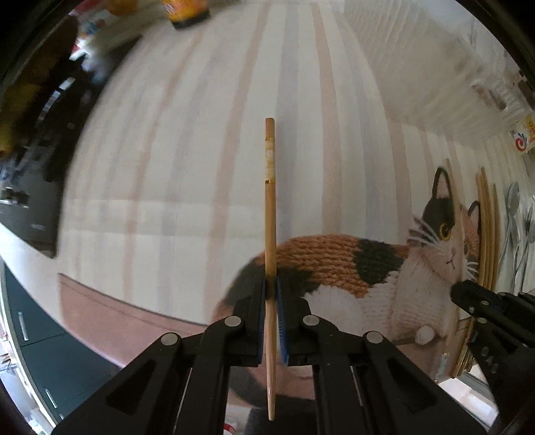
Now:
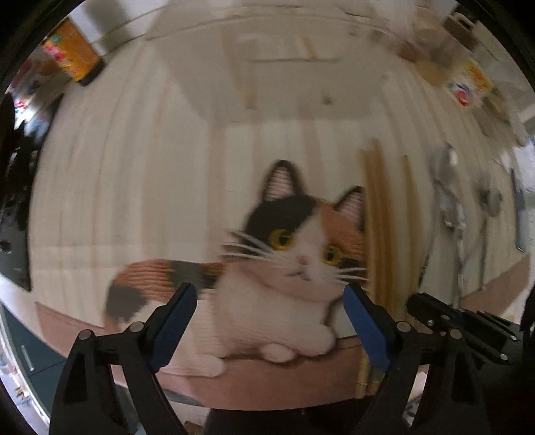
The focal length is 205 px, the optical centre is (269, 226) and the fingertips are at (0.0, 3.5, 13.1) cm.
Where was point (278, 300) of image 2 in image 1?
[437, 284]
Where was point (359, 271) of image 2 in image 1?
[475, 265]
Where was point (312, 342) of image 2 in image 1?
[446, 324]
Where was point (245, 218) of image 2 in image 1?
[424, 208]
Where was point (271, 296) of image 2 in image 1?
[433, 280]
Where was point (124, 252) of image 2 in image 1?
[282, 220]
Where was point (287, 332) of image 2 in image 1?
[436, 313]
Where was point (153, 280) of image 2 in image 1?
[334, 260]
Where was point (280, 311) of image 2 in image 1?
[436, 294]
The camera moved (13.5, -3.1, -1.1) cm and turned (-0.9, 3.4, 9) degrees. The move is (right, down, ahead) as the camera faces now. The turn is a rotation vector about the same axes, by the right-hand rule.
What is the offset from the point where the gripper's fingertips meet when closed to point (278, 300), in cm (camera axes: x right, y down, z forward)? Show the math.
In image 1: (437, 284)
Lens distortion: too large to triangulate
Depth by eye ~ 14.7 cm
Right of the camera ~ 0.7 cm
Down from the camera ~ 5.5 cm
Offset = (right, down, depth) - fingertips = (0.7, 5.5, 14.7) - (0.0, 3.5, 13.1) = (0.7, 2.0, 1.6) cm
Between the fingers? no
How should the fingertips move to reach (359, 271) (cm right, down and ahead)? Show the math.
In image 1: (475, 265)
Lens distortion: too large to triangulate
Depth by eye ~ 14.9 cm
Right of the camera ~ 7.1 cm
Down from the camera ~ 3.5 cm
Offset = (right, down, depth) - fingertips = (7.1, 3.5, 14.9) - (0.0, 3.5, 13.1) = (7.1, 0.0, 1.8) cm
Between the fingers? no
